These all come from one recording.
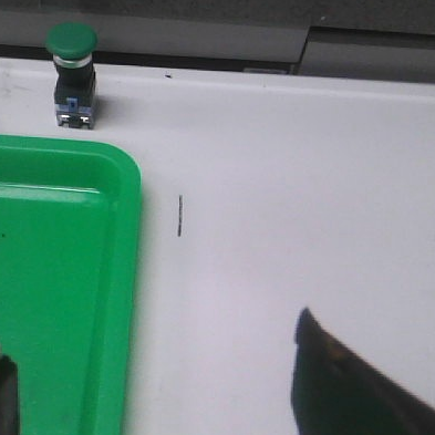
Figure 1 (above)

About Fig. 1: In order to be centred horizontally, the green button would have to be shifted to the right.
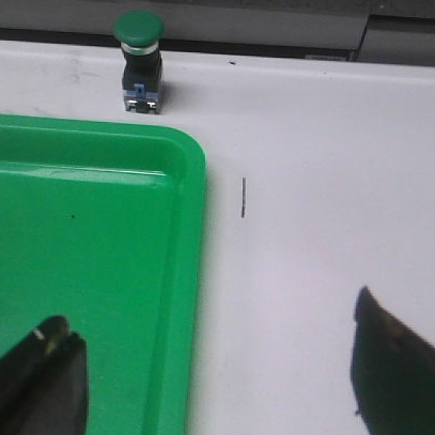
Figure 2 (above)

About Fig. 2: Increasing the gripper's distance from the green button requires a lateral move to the right.
